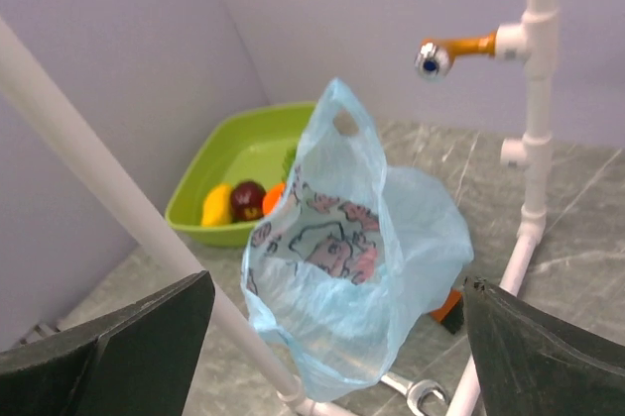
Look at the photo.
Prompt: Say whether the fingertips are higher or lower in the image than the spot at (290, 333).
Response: higher

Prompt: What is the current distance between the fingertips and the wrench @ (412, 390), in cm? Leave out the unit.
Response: 43.2

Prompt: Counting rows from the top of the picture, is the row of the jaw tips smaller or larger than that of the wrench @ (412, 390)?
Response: smaller

